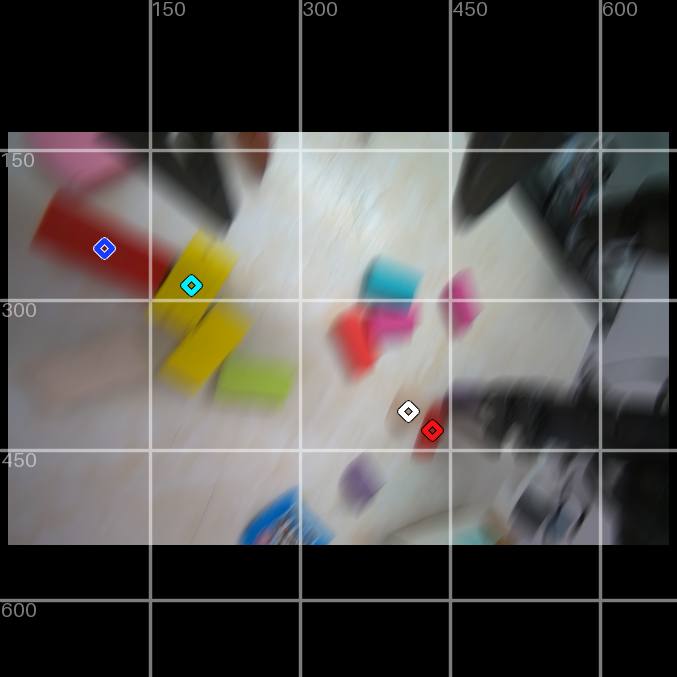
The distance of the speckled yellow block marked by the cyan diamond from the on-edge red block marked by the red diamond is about 31.4 centimetres.
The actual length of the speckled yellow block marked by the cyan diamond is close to 6.0 centimetres.
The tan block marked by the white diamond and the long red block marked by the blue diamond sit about 30.3 centimetres from each other.
